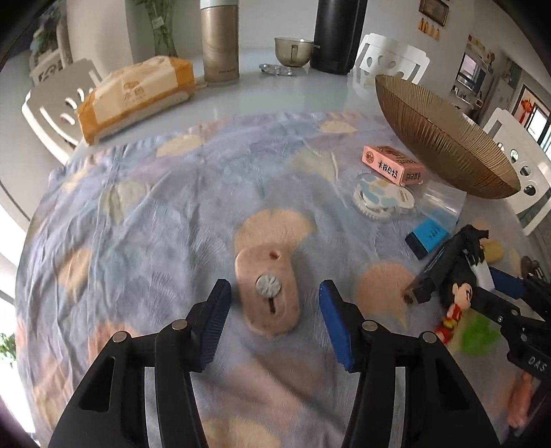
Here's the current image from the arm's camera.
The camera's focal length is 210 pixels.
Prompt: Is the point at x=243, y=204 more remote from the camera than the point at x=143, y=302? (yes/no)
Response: yes

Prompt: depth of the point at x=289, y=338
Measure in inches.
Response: 4.4 in

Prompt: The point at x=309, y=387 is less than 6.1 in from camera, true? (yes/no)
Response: yes

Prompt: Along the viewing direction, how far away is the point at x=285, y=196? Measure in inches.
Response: 6.7 in

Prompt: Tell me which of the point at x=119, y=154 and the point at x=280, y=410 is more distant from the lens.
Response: the point at x=119, y=154

